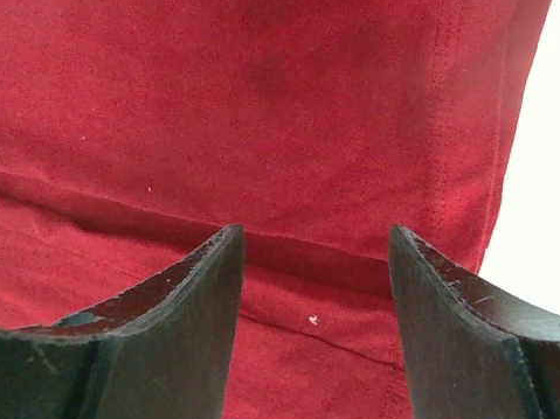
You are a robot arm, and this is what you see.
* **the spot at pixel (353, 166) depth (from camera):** 17.5 cm
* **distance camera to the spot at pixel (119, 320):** 7.8 cm
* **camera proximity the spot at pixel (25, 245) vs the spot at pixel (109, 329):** the spot at pixel (109, 329)
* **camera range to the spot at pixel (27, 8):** 21.0 cm
